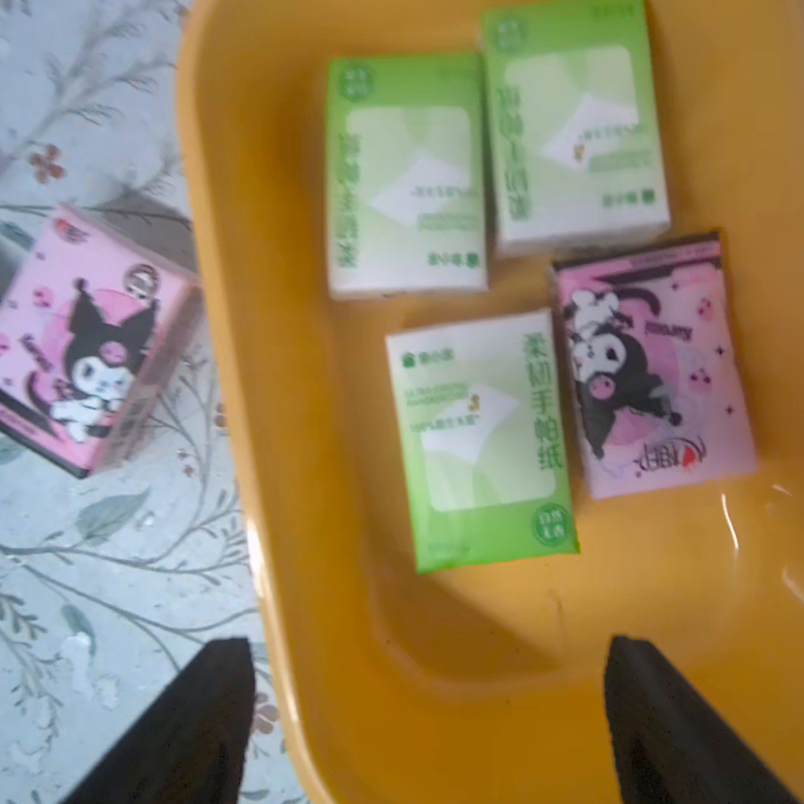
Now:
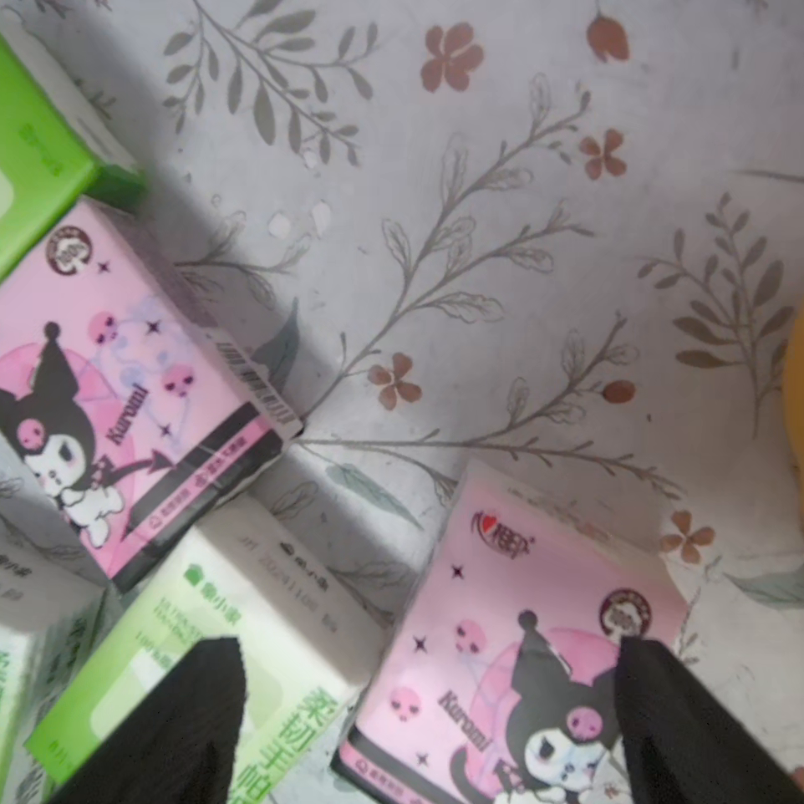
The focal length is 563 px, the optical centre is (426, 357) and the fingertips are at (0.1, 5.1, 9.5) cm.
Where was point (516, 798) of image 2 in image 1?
[67, 405]
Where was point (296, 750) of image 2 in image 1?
out of view
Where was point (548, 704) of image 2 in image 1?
[91, 340]
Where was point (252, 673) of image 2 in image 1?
out of view
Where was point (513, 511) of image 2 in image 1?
[80, 217]
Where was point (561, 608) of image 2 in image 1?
[101, 276]
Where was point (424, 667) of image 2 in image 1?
[13, 318]
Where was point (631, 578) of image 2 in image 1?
[148, 259]
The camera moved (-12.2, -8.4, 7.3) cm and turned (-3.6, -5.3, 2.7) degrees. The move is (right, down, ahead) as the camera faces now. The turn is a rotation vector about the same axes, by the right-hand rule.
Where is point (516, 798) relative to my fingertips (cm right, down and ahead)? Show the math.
Same point in image 1: (67, 405)
Lens distortion: small
With the camera's turn undone = (67, 405) rotated by (3.6, 5.3, -2.7) degrees = (139, 383)
Disparity in y = 383 - 798 = -415 px
Pixels from centre = 383 - 357 = 26 px
Depth = (focal length * move down - pixels from centre * move ahead) / disparity = (563 * (-8.4) - 26 * 7.3) / (-415) = (-4729.2 - 189.8) / (-415) = -4919 / (-415) = 11.9 cm
Right of the camera ≈ 1.9 cm
Down from the camera ≈ 8.7 cm
Offset = (right, down, depth) - fingertips = (1.9, 8.7, 11.9) - (0.1, 5.1, 9.5) = (1.8, 3.6, 2.4) cm
Between the fingers? no
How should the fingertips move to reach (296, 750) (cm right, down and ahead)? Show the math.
Same point in image 1: out of view, so can't triangulate
Depth by eye ≈ 13.2 cm
Right of the camera ≈ -3.1 cm
Down from the camera ≈ 8.6 cm
Offset = (right, down, depth) - fingertips = (-3.1, 8.6, 13.2) - (0.1, 5.1, 9.5) = (-3.2, 3.5, 3.7) cm
Between the fingers? no
